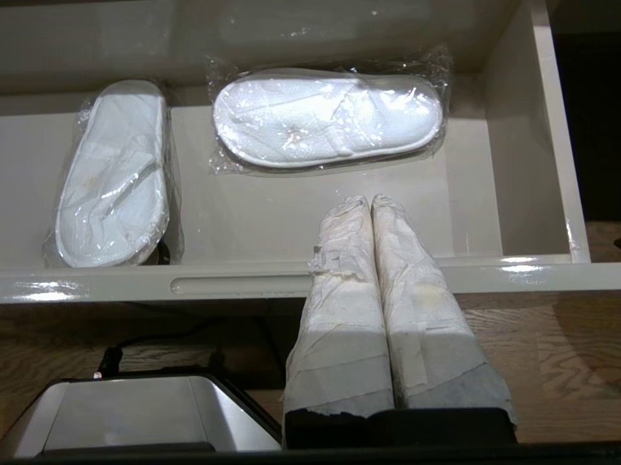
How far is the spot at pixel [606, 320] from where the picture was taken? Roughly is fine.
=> I'd estimate 32 inches.
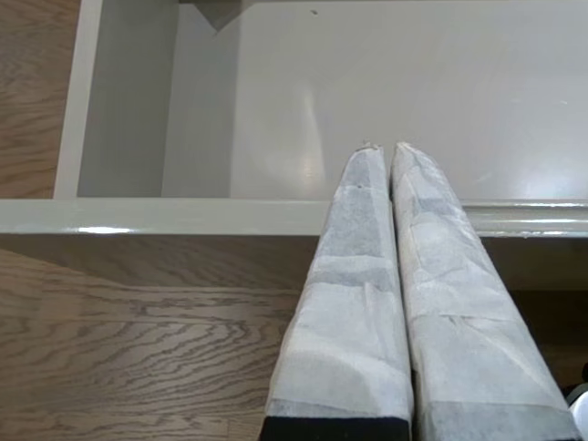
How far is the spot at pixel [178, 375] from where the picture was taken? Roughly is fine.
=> I'd estimate 35 inches.
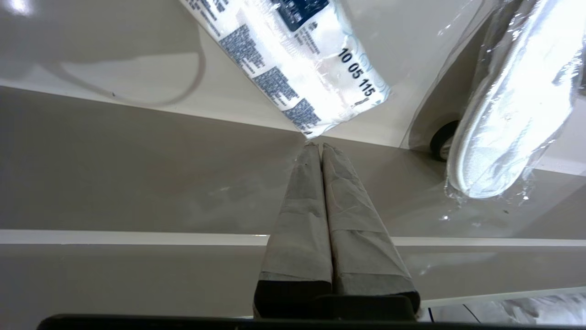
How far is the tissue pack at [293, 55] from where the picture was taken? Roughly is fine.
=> I'd estimate 10 inches.
